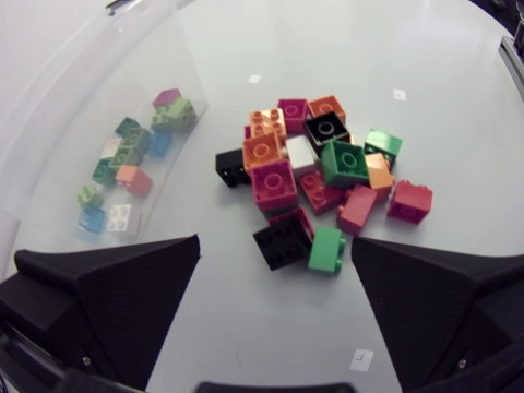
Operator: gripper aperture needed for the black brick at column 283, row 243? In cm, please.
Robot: 3.5
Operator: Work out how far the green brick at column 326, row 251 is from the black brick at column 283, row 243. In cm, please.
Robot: 3.2
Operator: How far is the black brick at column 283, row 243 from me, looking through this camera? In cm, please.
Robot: 16.8
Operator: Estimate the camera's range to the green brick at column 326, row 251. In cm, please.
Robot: 16.7
